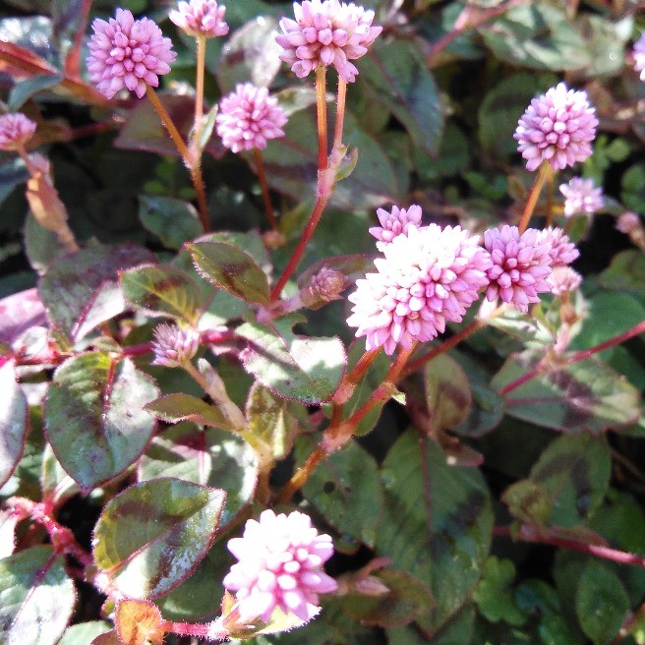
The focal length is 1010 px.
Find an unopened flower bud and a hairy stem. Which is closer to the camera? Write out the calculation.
Unopened flower bud: at (174, 345), depth ≈ 11.1 cm
Hairy stem: at (264, 189), depth ≈ 13.7 cm
Depths: 11.1 < 13.7
Closer: unopened flower bud
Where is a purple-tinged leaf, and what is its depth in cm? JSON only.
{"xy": [570, 395], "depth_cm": 14.0}
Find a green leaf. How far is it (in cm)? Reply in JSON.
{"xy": [434, 523], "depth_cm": 13.2}
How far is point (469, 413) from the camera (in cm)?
13.5
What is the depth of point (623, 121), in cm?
16.6
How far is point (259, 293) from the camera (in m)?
0.118
